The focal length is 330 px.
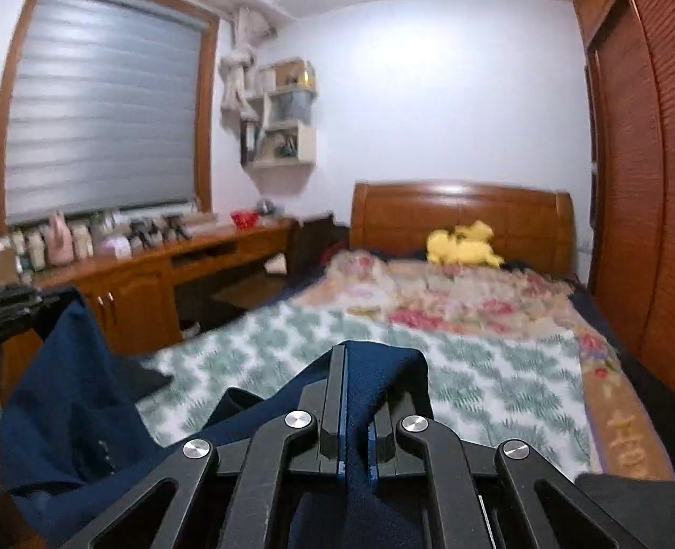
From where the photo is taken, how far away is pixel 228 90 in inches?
77.12

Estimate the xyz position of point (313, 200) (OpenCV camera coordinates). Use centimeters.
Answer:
(-18.3, -56.0, 246.1)

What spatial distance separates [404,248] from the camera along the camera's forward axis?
2.07 metres

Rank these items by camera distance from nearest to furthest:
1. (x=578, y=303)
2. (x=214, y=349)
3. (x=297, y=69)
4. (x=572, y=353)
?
(x=572, y=353), (x=214, y=349), (x=578, y=303), (x=297, y=69)

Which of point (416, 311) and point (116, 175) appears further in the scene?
point (116, 175)

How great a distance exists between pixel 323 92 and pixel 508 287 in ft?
6.18

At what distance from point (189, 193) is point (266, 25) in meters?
1.48

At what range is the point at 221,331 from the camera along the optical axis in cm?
115.0

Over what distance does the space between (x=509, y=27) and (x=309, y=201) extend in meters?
2.00

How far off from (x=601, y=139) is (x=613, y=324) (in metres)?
0.94

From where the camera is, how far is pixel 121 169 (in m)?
1.55

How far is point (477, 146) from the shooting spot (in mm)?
1865

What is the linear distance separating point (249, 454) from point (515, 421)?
0.73m

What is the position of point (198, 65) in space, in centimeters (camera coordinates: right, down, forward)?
(-99.9, -146.4, 183.2)

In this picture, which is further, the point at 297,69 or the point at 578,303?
the point at 297,69

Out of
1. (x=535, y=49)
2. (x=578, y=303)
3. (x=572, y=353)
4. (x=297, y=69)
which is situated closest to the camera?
(x=572, y=353)

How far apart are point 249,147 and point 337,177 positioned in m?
0.72

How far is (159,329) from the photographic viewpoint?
4.607 ft

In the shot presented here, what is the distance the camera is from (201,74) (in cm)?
185.7

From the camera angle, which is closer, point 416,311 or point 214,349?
point 214,349

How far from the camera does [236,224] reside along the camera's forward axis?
2.24 metres

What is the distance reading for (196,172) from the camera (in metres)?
2.04

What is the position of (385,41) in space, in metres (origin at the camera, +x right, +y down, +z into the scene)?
(0.327, -1.682, 1.932)
